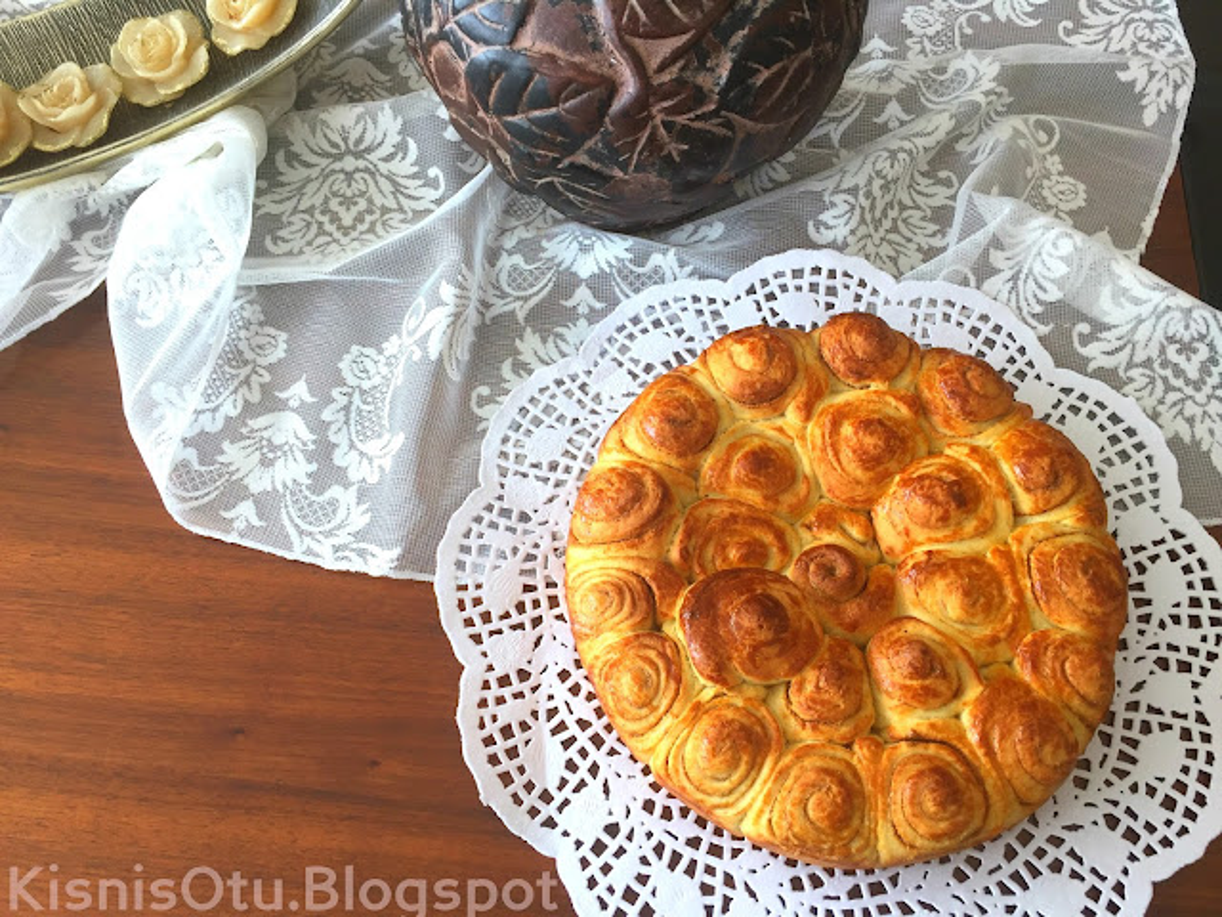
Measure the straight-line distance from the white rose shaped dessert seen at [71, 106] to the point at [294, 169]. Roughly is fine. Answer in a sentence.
A straight line from the white rose shaped dessert seen at [71, 106] to the point at [294, 169] would be 11 cm long.
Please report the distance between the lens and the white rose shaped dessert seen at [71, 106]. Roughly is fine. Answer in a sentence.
The estimated depth of the white rose shaped dessert seen at [71, 106] from the camera is 85 cm.
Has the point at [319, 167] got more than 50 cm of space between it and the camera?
yes
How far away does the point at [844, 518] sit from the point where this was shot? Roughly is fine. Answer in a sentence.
The estimated depth of the point at [844, 518] from the camera is 73 cm.
